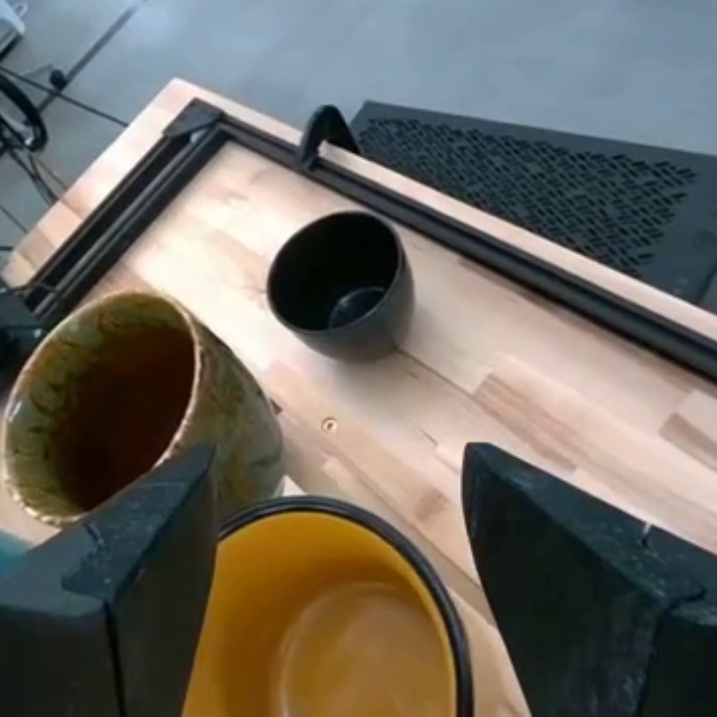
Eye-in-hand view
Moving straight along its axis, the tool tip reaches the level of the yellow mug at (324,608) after 12.1 cm.
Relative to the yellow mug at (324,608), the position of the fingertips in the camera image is higher.
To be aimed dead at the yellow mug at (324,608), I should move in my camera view down.
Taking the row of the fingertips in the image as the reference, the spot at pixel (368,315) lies above it.
